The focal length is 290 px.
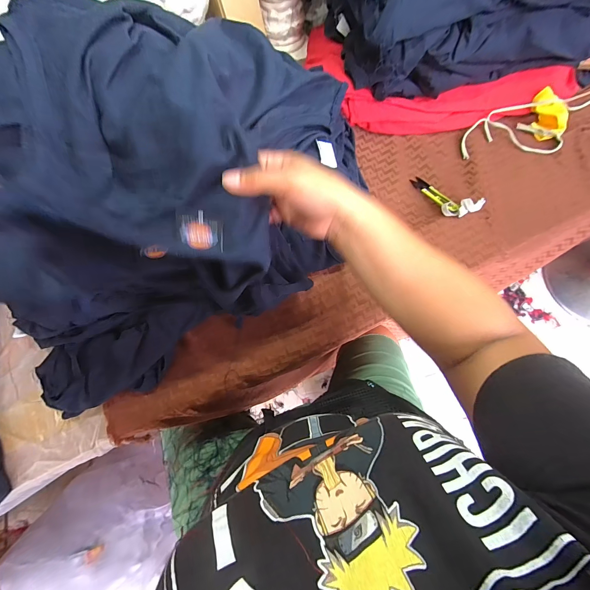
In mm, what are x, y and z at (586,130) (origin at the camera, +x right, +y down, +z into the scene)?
(565, -318, 569)

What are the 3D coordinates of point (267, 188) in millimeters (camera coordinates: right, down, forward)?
(-24, -93, 255)

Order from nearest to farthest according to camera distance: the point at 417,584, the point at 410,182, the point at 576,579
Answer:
1. the point at 576,579
2. the point at 417,584
3. the point at 410,182

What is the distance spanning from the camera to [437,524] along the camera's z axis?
16.7 centimetres

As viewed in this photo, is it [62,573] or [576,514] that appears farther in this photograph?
[62,573]

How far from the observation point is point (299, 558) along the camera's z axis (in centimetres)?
17.7

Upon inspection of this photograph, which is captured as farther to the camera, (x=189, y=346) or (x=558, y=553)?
(x=189, y=346)

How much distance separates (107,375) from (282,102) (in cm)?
40.5

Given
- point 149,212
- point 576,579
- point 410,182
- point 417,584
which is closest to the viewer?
point 576,579

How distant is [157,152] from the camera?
0.26m

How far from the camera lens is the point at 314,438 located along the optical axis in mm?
326

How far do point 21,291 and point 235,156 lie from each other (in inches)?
7.28

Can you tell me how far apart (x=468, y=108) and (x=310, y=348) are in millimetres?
542

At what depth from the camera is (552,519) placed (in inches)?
5.57

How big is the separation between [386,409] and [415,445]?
0.17m

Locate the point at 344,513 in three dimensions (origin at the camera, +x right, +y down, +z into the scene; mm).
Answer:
(33, 146, 197)

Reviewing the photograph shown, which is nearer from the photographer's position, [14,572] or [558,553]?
[558,553]

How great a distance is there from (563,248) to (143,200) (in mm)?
752

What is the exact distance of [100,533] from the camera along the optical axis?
2.149ft

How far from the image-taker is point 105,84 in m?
0.27

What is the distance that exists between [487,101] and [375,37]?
0.29 metres

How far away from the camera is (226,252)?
0.28m

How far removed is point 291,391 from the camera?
3.397 feet
